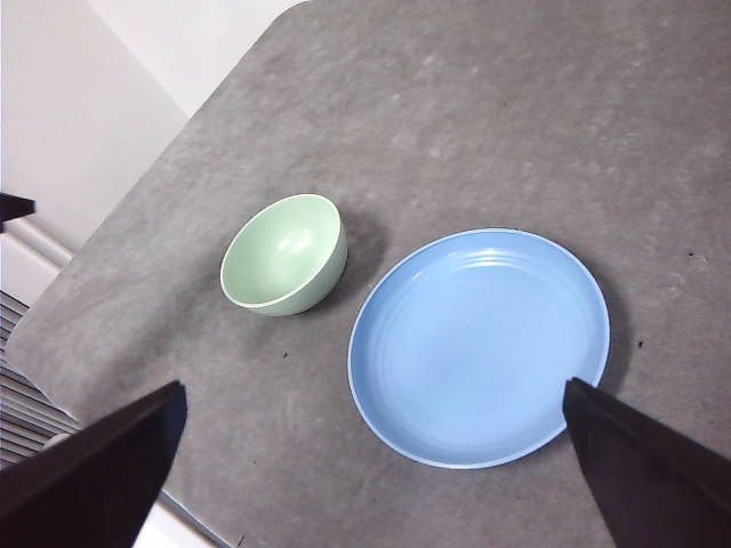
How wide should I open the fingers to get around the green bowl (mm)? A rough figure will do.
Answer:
131 millimeters.
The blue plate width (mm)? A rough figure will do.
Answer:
195 millimeters.
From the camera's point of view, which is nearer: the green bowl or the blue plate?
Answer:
The blue plate.
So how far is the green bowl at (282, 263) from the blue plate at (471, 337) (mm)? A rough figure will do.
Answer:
240 millimeters.
